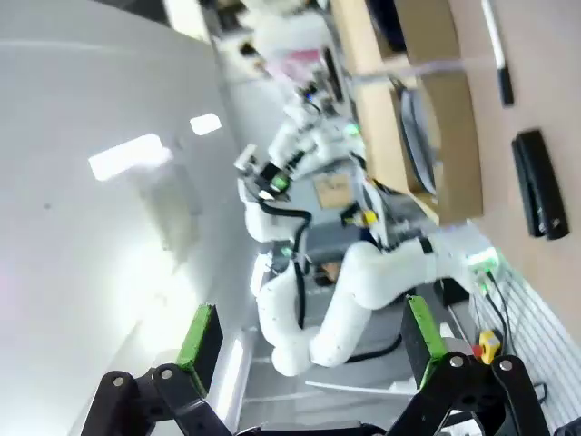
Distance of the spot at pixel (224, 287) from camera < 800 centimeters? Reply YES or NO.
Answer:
YES
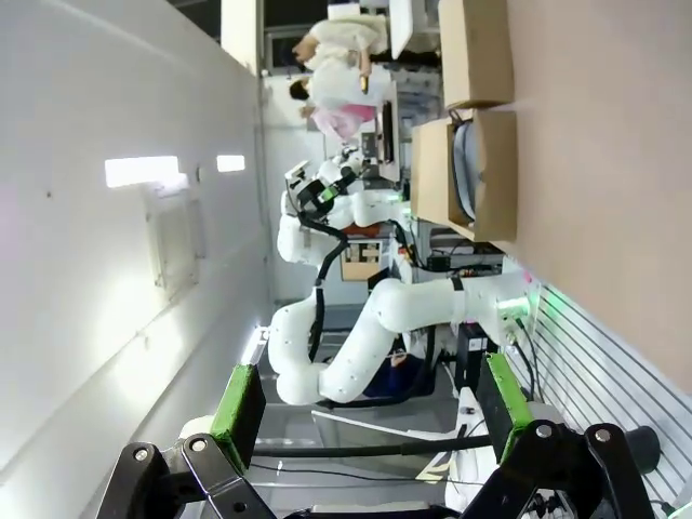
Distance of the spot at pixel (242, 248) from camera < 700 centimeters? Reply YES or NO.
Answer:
YES
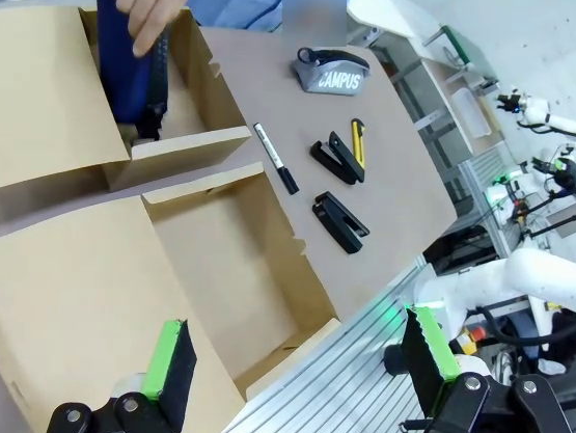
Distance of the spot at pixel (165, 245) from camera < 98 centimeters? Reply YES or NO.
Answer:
YES
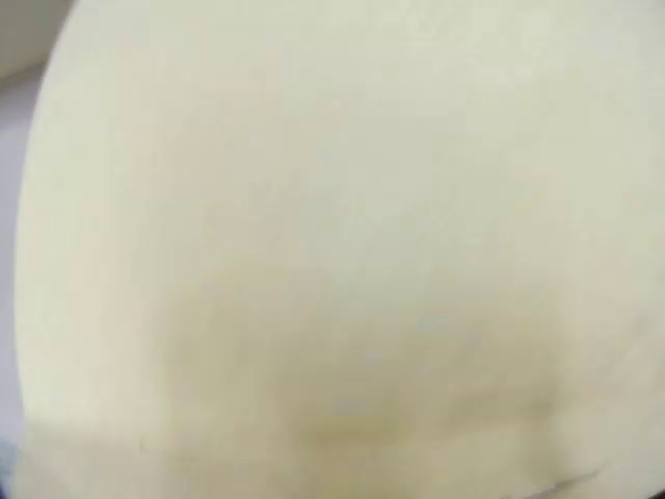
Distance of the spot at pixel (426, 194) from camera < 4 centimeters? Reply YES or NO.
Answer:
NO
